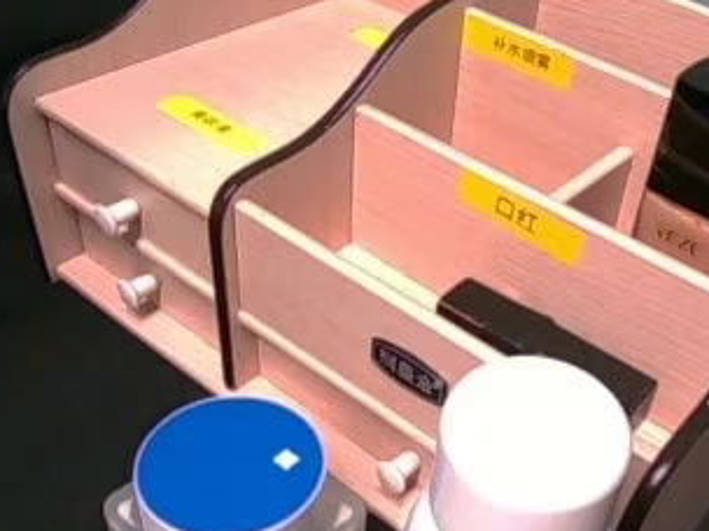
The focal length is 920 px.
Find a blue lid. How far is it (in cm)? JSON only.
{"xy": [229, 466], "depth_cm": 25.9}
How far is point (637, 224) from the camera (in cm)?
30.9
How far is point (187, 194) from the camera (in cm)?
30.8
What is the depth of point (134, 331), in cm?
36.8
